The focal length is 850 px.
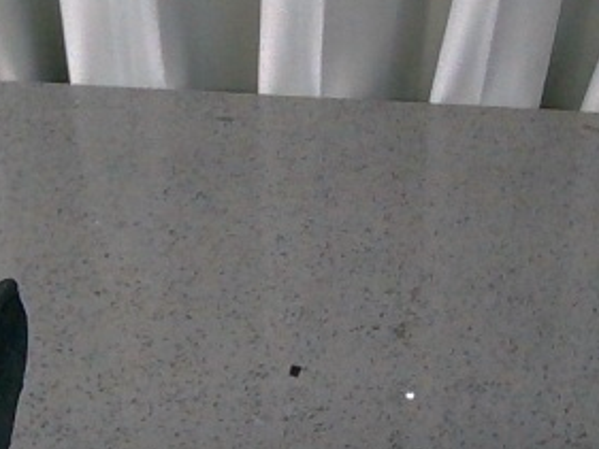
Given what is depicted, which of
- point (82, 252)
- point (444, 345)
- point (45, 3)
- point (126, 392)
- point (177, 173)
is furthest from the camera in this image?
point (45, 3)

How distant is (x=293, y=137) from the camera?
0.62m

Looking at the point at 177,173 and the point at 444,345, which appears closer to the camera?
the point at 444,345

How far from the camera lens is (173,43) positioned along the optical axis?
0.64m

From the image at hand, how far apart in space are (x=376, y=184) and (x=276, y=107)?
0.396 ft

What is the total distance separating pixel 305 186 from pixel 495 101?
189 millimetres

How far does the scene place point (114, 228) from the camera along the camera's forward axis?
530 mm

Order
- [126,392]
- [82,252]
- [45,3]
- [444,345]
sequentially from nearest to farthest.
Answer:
[126,392], [444,345], [82,252], [45,3]

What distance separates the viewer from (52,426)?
0.41 meters

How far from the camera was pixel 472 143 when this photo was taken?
2.058 ft

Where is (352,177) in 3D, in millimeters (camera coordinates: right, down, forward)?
(36, -33, 586)

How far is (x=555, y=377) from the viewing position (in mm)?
451

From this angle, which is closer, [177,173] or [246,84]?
[177,173]

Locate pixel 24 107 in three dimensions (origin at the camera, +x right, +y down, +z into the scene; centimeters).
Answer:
(-20.9, -8.9, 63.9)

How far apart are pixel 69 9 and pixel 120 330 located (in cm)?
27.8

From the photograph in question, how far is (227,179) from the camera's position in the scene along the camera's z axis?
1.893ft

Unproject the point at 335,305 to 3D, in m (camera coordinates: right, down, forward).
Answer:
(0.020, 0.044, 0.485)

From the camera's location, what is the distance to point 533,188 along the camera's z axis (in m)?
0.59

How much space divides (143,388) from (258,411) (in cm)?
5.9

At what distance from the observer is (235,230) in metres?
0.53

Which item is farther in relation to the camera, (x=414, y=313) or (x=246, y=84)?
(x=246, y=84)

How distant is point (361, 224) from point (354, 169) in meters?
0.06

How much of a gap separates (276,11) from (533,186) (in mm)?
221
